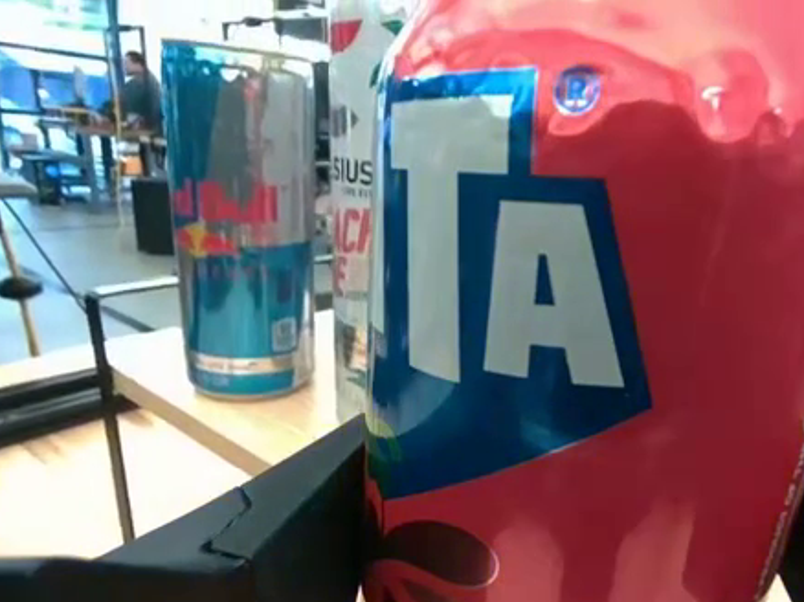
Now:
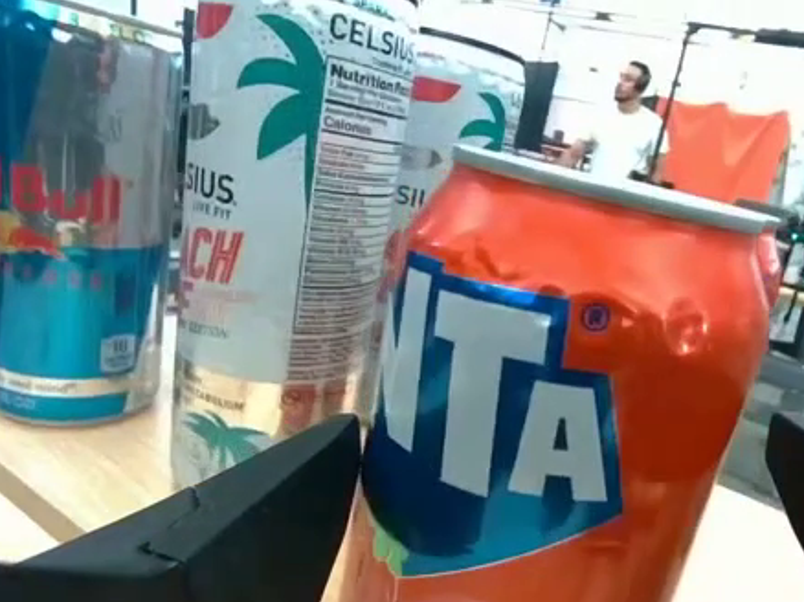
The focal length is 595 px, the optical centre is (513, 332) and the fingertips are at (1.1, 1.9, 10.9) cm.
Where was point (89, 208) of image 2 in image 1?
[255, 212]
